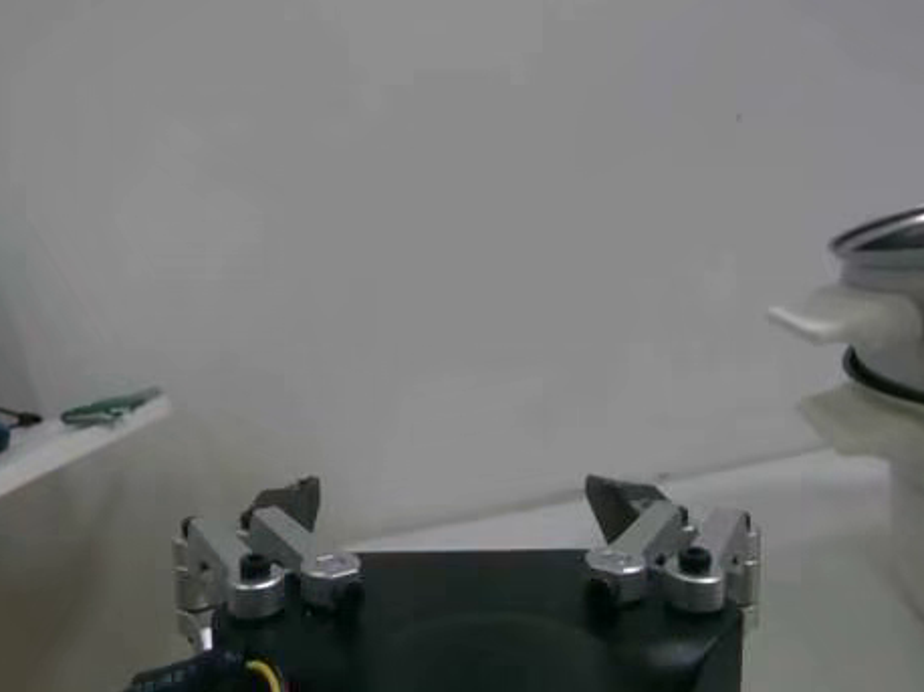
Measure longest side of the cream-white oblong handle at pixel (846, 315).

2.9 inches

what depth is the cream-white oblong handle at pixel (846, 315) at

12.4 inches

